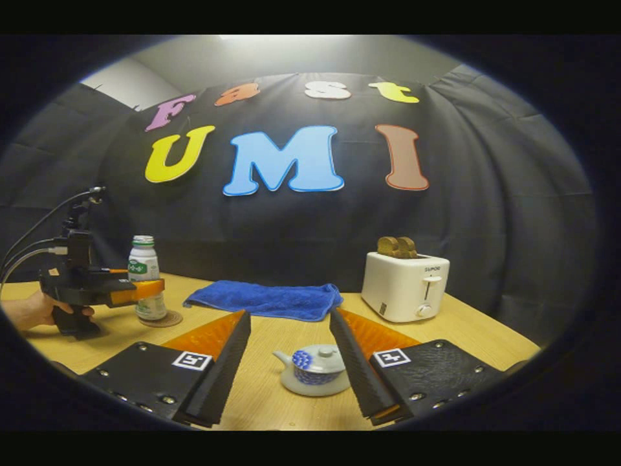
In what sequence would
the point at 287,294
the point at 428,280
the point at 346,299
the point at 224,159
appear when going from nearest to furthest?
1. the point at 428,280
2. the point at 287,294
3. the point at 346,299
4. the point at 224,159

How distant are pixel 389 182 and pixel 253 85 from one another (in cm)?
77.0

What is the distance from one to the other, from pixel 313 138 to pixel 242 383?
2.306ft

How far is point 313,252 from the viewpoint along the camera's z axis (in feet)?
1.95

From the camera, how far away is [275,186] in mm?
596

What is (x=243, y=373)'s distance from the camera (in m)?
0.20

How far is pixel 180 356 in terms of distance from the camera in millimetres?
59

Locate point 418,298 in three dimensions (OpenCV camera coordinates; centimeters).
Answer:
(21.0, 13.6, 33.2)

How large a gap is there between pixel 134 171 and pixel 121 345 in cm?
89.0

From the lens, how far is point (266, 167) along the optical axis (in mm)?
603

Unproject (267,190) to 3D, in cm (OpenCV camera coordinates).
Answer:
(-12.8, -14.7, 60.0)

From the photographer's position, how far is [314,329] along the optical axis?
0.35 metres

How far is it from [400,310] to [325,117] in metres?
0.68

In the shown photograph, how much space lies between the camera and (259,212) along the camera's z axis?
23.66 inches

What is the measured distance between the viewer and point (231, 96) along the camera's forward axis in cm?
68.0

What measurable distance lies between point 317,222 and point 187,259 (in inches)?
18.85

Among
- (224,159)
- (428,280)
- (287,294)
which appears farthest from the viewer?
(224,159)

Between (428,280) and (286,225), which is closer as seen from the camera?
(428,280)

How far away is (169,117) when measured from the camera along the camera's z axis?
0.68 meters

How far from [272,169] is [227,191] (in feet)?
0.55

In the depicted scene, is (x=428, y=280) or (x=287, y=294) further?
(x=287, y=294)

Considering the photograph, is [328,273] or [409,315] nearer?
[409,315]

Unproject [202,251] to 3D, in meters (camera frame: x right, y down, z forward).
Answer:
(-0.364, 0.071, 0.625)
